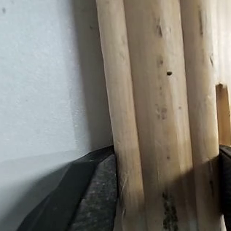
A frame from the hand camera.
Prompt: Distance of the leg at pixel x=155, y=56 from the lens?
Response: 0.081 meters

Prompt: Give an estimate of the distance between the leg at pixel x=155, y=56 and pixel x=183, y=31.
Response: 0.015 meters

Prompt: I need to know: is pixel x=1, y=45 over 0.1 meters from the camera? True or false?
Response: false

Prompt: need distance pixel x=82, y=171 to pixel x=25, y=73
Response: 0.040 meters

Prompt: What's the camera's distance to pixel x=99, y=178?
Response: 0.073 meters

